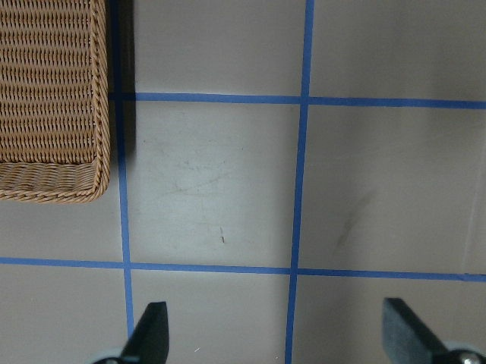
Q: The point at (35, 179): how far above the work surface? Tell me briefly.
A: The point at (35, 179) is 3.8 cm above the work surface.
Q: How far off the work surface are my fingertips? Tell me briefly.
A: The tool tip's height over the work surface is 31.5 cm.
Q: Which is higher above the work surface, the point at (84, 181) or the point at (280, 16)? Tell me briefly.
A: Of the point at (84, 181) and the point at (280, 16), the point at (84, 181) is higher.
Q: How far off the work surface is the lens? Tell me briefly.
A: The lens's height over the work surface is 45.9 cm.
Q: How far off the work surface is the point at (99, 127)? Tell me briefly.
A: Relative to the work surface, the height of the point at (99, 127) is 6.0 cm.
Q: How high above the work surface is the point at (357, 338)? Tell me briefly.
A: Relative to the work surface, the height of the point at (357, 338) is 0.0 cm.
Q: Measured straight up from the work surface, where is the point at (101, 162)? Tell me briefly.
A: Relative to the work surface, the height of the point at (101, 162) is 6.0 cm.
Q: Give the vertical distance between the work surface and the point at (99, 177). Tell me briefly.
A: Measured up from the work surface, the point at (99, 177) is at 6.1 cm.
